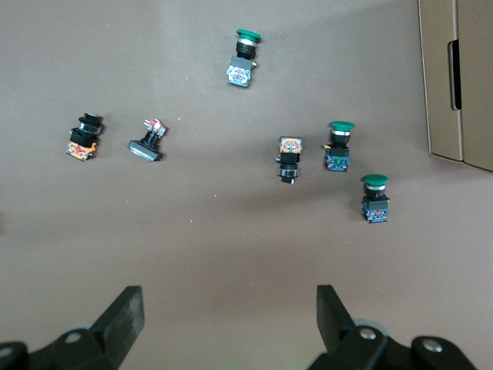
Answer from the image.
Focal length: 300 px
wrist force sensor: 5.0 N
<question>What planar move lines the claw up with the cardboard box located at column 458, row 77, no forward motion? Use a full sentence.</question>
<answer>Getting the TCP in line with the cardboard box located at column 458, row 77 takes 11 inches right and 7 inches up.</answer>
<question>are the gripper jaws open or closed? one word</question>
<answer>Open</answer>
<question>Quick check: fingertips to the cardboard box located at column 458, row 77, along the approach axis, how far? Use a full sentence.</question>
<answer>The axial distance from the jaws to the cardboard box located at column 458, row 77 is 10 inches.</answer>
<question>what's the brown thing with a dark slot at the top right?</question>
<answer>a cardboard box</answer>
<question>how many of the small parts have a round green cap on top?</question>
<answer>Three of them have a round green cap.</answer>
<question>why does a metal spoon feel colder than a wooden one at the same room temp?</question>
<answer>Metal conducts heat away from your hand faster than wood does.</answer>
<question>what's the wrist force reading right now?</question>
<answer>5.0 N</answer>
